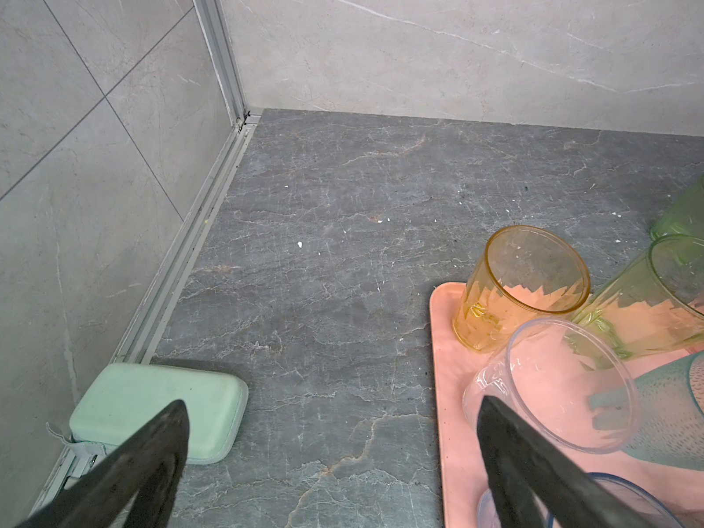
What is the depth value of the surface at (x=33, y=228) (mm)?

277 mm

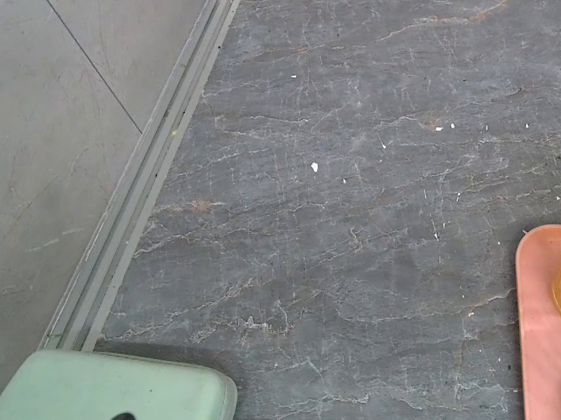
What is the depth value of the surface at (x=330, y=298) (mm)?

369 mm

